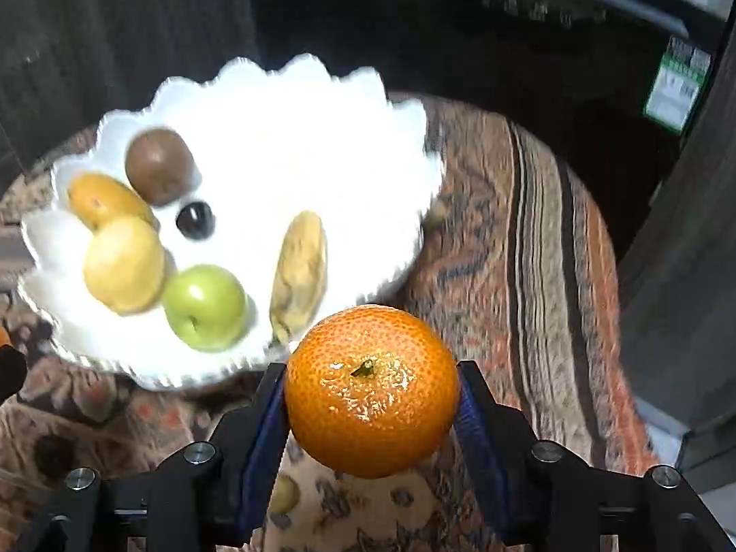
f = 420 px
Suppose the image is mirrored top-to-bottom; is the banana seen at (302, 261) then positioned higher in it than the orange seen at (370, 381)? No
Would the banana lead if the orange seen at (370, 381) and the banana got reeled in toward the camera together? No
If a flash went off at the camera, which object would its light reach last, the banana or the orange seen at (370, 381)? The banana
